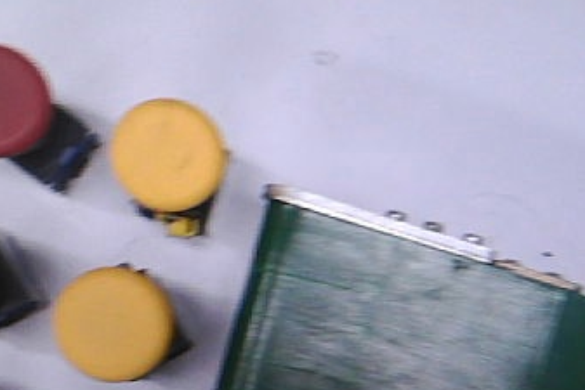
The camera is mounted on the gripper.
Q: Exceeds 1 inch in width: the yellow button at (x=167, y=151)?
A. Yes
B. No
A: A
